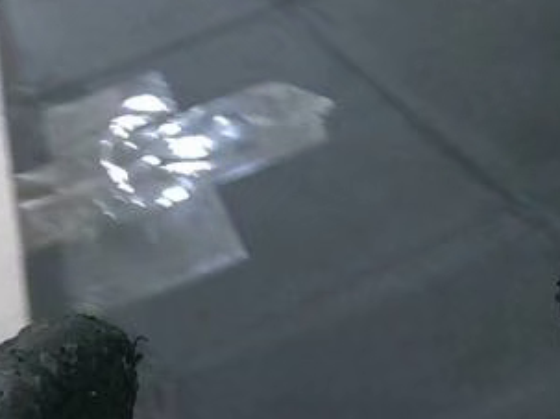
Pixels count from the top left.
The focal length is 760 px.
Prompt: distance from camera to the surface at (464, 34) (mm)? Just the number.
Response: 349

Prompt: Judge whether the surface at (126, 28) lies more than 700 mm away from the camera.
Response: No.

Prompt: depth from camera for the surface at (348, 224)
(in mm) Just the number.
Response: 272

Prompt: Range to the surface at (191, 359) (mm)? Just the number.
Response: 241

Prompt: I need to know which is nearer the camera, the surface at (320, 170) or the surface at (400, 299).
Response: surface at (400, 299)

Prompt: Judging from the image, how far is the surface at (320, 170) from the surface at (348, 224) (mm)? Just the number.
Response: 35

